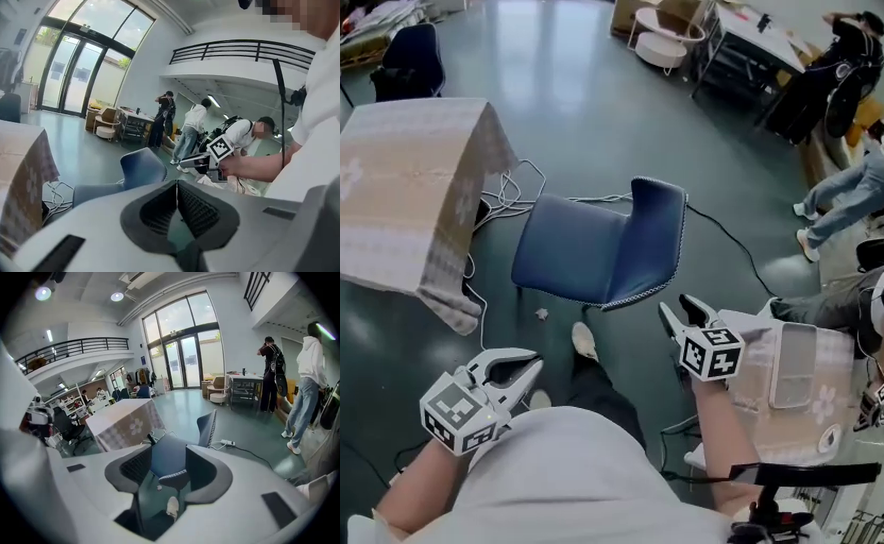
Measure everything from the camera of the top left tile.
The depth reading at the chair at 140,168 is 2 feet.
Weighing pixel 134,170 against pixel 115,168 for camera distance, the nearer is pixel 134,170.
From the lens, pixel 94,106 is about 9 feet away.
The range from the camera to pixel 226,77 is 6 feet.
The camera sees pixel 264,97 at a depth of 6 feet.
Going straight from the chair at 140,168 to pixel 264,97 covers 11 feet.
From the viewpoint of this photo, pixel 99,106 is 9 feet away.
